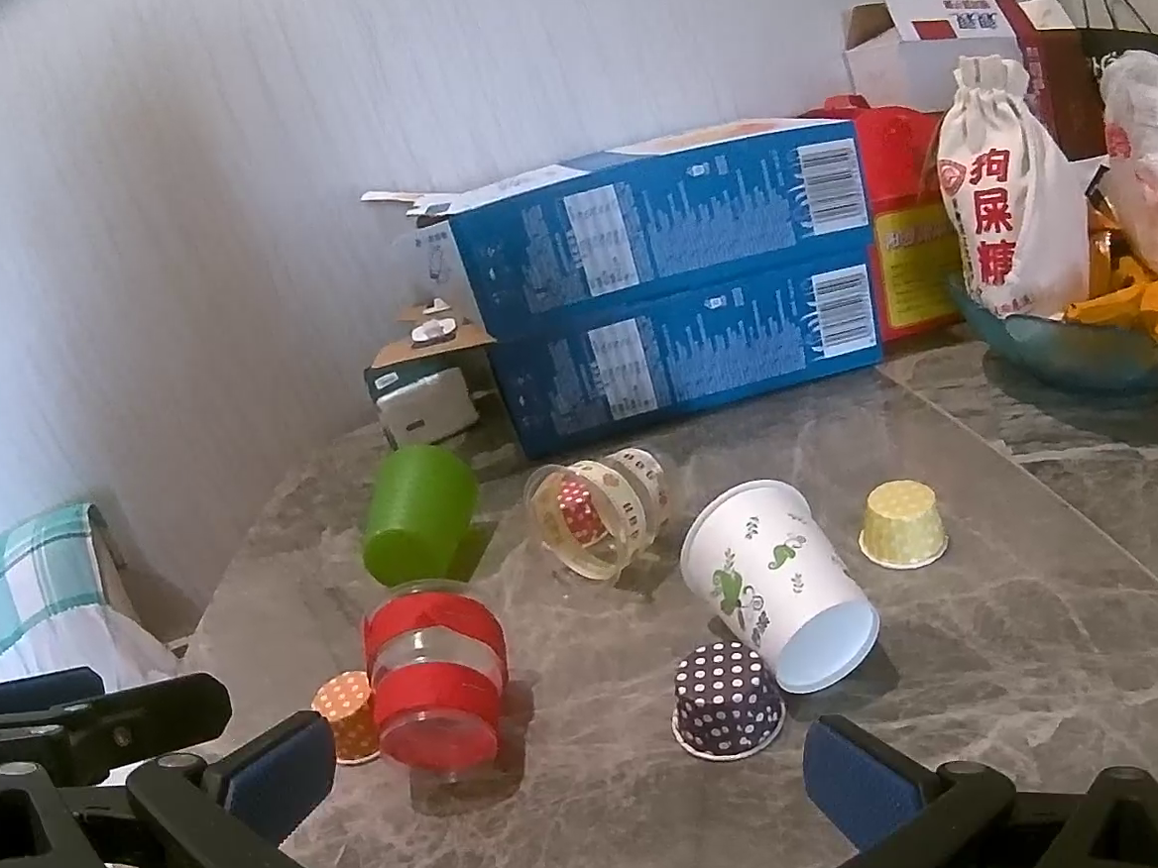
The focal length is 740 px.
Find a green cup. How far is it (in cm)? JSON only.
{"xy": [422, 502], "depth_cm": 46.7}
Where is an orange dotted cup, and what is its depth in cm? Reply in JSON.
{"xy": [345, 699], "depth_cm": 36.3}
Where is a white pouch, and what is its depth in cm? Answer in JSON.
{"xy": [1012, 193], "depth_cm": 39.0}
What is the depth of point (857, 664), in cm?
31.2
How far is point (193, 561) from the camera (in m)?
0.882
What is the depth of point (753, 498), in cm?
33.2
